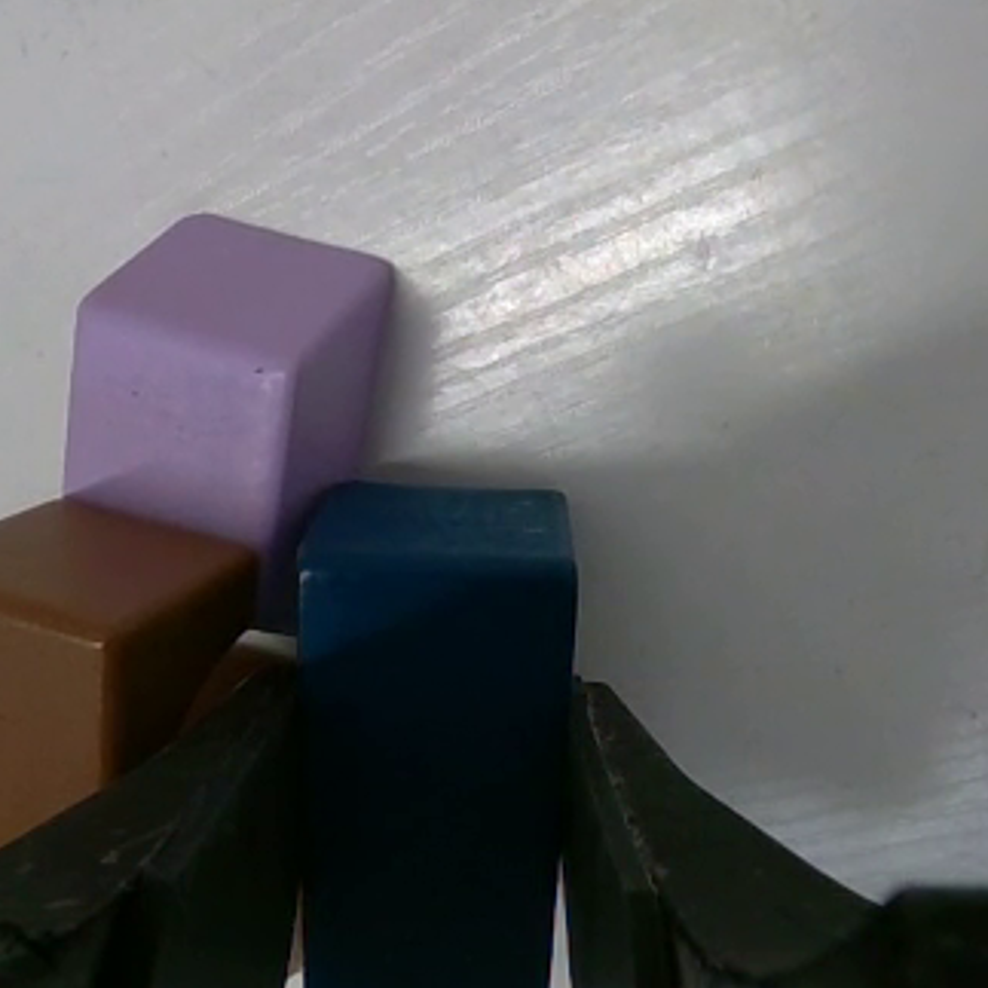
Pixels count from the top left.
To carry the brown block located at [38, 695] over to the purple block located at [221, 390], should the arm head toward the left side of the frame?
no
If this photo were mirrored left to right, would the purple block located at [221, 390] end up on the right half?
yes
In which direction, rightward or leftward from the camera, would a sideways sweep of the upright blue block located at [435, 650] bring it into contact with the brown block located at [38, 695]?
leftward
